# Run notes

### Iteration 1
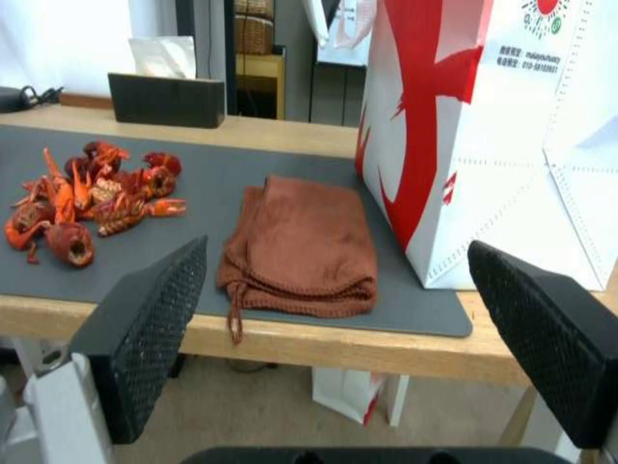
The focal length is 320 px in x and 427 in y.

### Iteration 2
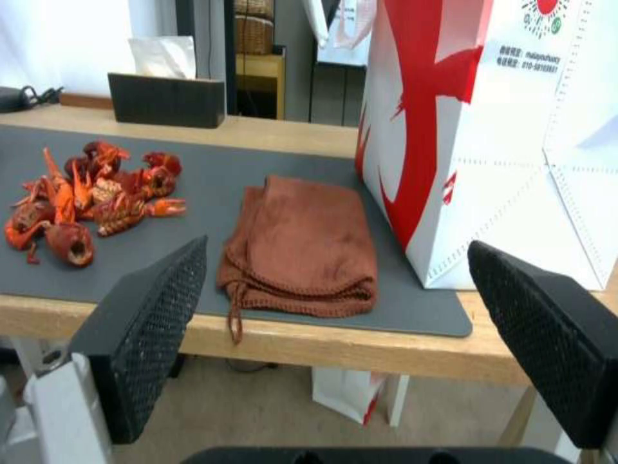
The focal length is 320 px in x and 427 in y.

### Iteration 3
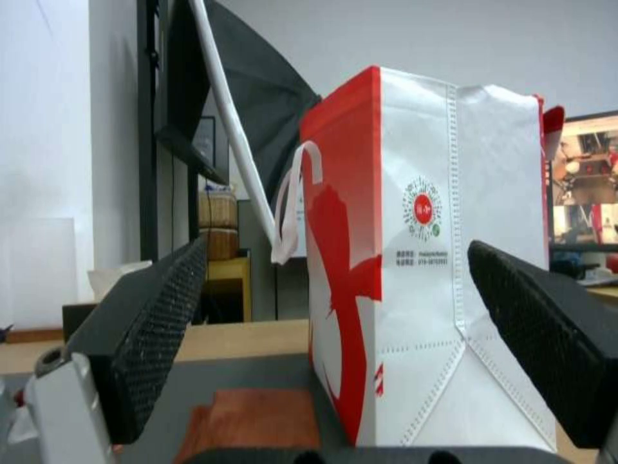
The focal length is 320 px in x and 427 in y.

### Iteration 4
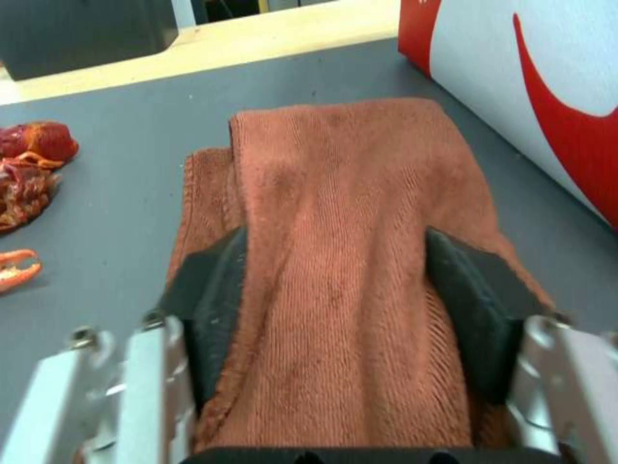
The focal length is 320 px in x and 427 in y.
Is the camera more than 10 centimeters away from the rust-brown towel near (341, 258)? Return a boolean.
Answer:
true
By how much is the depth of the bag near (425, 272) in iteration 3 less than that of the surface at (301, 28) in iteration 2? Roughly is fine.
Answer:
240 centimeters
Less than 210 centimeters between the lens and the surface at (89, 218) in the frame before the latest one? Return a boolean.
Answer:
true
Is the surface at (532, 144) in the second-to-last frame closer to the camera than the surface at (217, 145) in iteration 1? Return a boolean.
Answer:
true
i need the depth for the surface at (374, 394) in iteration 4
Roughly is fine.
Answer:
approximately 10 centimeters
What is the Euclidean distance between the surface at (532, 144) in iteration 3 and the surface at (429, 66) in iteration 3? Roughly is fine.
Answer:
approximately 296 centimeters
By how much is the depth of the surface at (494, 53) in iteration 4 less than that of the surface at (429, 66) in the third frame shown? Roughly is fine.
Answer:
277 centimeters
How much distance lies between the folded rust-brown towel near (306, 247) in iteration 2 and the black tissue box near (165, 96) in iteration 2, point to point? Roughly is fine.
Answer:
approximately 57 centimeters
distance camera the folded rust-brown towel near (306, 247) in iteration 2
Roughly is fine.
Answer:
approximately 33 centimeters
